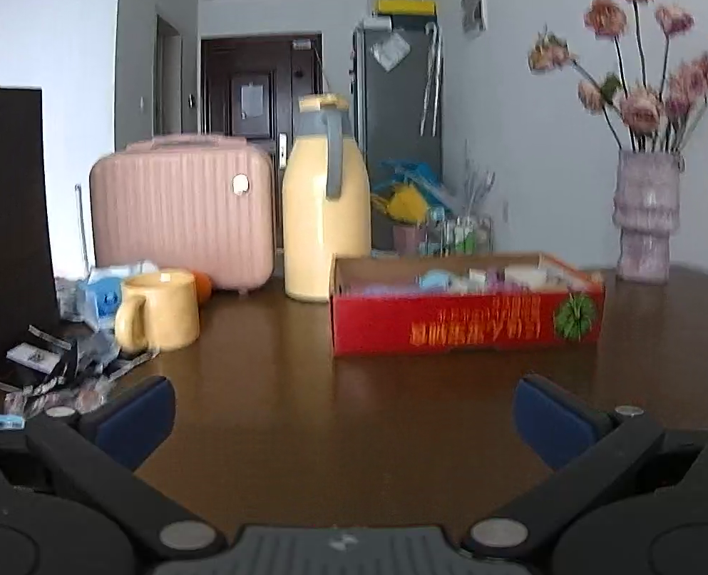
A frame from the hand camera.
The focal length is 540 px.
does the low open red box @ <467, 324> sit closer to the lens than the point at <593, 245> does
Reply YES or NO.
YES.

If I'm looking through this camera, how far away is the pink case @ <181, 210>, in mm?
801 mm.

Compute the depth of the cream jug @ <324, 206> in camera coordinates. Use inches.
30.8 in.

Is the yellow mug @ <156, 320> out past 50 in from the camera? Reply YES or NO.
NO.

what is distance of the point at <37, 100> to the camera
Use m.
0.556 m.

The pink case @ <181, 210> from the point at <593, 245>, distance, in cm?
122.5 cm.

